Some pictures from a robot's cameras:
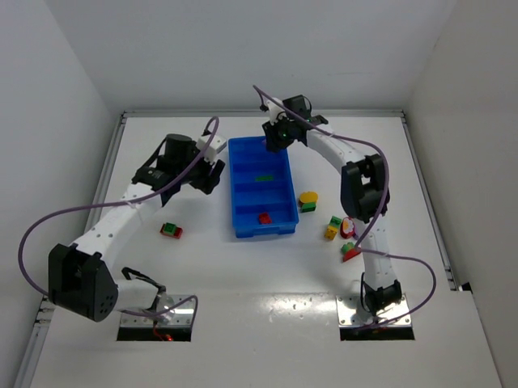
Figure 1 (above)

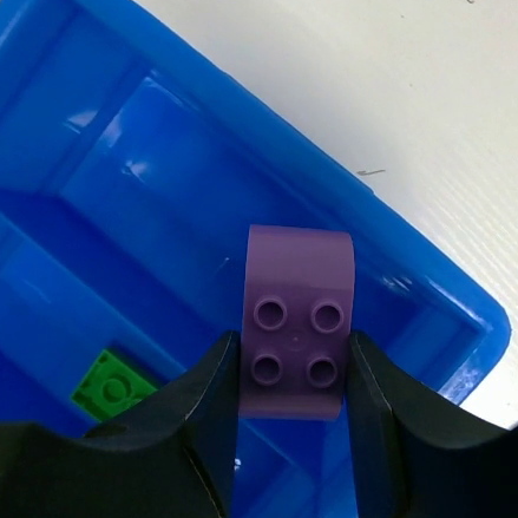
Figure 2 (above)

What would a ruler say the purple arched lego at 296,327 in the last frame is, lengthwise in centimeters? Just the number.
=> 5.8
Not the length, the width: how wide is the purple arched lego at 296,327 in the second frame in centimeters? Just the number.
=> 3.1
